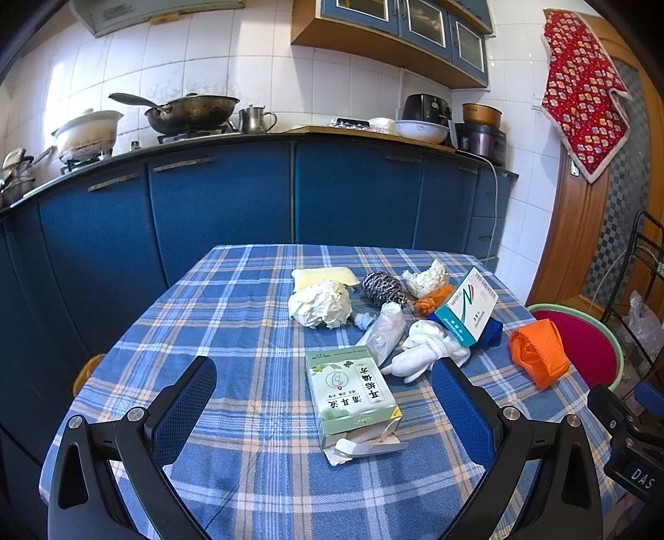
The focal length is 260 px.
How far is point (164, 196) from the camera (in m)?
0.512
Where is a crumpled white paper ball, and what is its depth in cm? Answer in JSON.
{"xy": [320, 308], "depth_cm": 26.7}
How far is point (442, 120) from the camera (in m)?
0.904
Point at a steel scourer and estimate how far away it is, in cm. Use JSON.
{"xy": [382, 289], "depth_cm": 30.7}
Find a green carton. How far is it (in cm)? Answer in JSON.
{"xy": [351, 395], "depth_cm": 17.6}
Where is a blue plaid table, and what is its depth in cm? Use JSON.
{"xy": [233, 316], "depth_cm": 30.4}
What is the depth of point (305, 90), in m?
0.938
